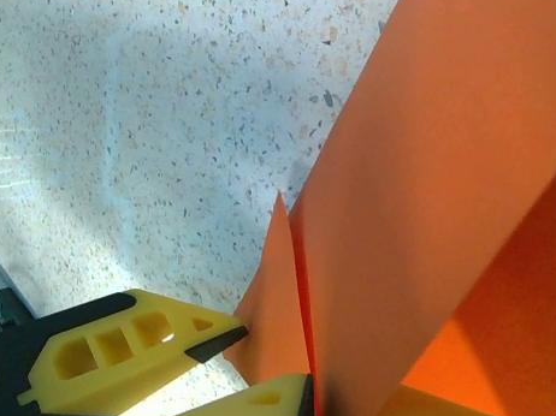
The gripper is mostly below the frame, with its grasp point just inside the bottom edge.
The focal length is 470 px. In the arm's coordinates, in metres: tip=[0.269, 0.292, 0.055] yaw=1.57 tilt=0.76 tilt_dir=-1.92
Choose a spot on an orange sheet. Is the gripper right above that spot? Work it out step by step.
Orange sheet: pixel (420, 197)
Spot straight below the gripper: (328, 396)
Offset right in the picture ≈ 0.018 m
Offset up in the picture ≈ 0.041 m
Picture right, in the arm's axes = (cos(yaw), sin(yaw)) = (cos(1.57), sin(1.57)) = (0.001, 1.000)
Picture up, in the arm's axes = (-sin(yaw), cos(yaw)) = (-1.000, 0.001)
Move = offset right × picture right + offset up × picture up = 0.018 × (0.001, 1.000) + 0.041 × (-1.000, 0.001) = (-0.041, 0.018) m
Goal = tip + move = (0.269, 0.292) + (-0.041, 0.018) = (0.228, 0.310) m
Length of the move = √((-0.041)² + 0.018²) = 0.045 m
Lined up (within 0.02 m)? 0.045 ≥ 0.02, so no
